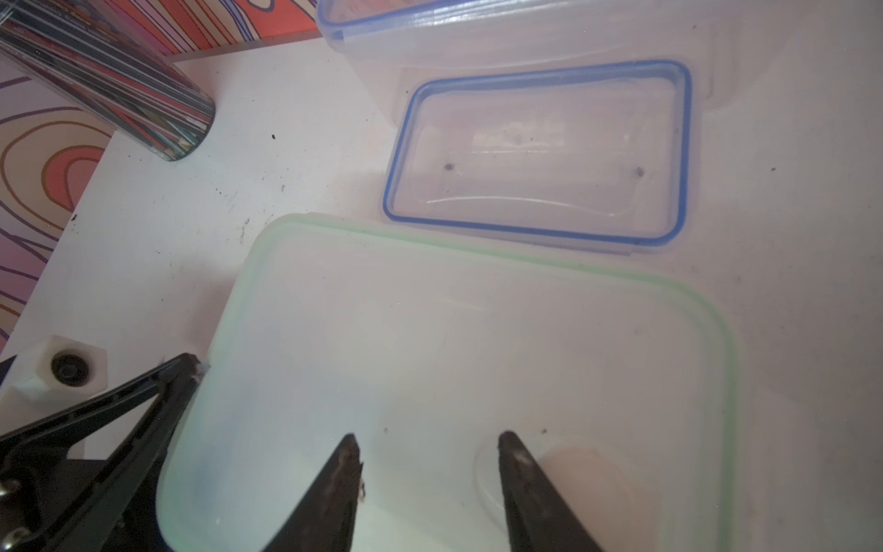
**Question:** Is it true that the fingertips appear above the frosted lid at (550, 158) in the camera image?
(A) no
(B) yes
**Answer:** A

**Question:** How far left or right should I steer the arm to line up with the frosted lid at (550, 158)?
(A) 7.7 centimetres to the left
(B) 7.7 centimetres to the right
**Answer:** B

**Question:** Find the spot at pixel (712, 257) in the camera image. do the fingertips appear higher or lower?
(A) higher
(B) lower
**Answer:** B

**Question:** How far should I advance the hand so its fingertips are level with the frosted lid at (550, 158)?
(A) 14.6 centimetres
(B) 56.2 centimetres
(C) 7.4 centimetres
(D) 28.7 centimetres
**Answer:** A

